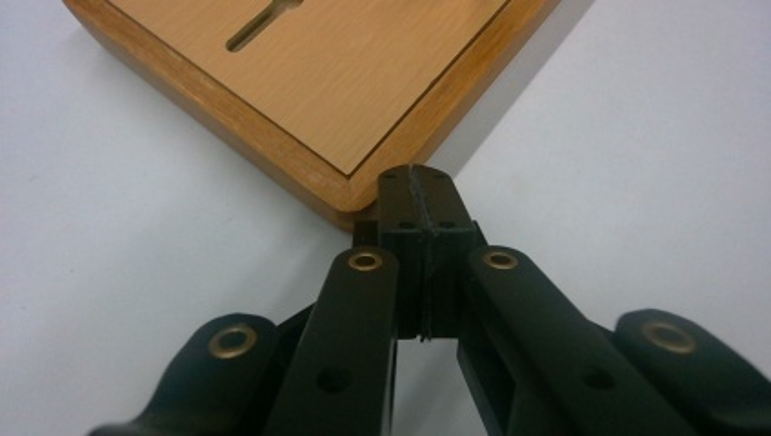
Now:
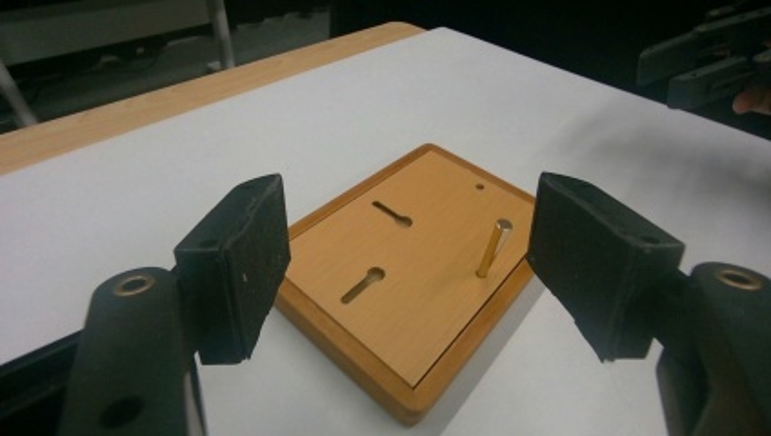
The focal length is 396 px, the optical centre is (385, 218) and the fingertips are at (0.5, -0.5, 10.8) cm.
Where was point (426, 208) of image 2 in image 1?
out of view
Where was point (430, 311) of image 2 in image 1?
[380, 52]
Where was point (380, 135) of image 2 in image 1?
out of view
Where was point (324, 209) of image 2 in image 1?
out of view
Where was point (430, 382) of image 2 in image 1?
[375, 165]
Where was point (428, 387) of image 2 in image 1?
[371, 172]
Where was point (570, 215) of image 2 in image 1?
out of view
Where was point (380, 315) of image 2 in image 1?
[296, 64]
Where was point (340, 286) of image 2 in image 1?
[225, 22]
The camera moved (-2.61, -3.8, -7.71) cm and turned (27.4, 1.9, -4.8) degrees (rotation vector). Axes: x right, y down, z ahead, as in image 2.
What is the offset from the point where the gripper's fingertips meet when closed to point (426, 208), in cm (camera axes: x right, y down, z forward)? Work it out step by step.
Same point in image 1: out of view, so can't triangulate
Depth ≈ 25.9 cm
Right of the camera = (x - centre x) × depth / focal length = (426 - 385) × 25.9 / 396 = 2.7 cm
Down from the camera = (y - centre y) × depth / focal length = (208 - 218) × 25.9 / 396 = -0.7 cm
From the fingertips = (right, down, depth) - fingertips = (2.7, -0.7, 25.9) - (0.5, -0.5, 10.8) = (2.2, -0.2, 15.1) cm
Is that point where the fingertips would close? no
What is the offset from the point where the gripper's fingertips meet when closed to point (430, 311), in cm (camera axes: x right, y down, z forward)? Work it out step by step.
Same point in image 1: (380, 52)
Lens distortion: small
With the camera's turn undone = (380, 52) rotated by (-27.4, -1.9, 4.8) degrees = (373, 250)
Parallax in y = 250 - 311 = -61 px
Pixels from centre = 250 - 218 = 32 px
Depth = (focal length × move down - pixels from centre × move ahead) / parallax = (396 × (-3.8) - 32 × (-7.71)) / (-61) = (-1504.8 - (-246.72)) / (-61) = -1258.08 / (-61) = 20.6 cm
Right of the camera = (x - centre x) × depth / focal length = (430 - 385) × 20.6 / 396 = 2.3 cm
Down from the camera = (y - centre y) × depth / focal length = (311 - 218) × 20.6 / 396 = 4.8 cm
From the fingertips = (right, down, depth) - fingertips = (2.3, 4.8, 20.6) - (0.5, -0.5, 10.8) = (1.8, 5.3, 9.8) cm
Is that point where the fingertips would close? no
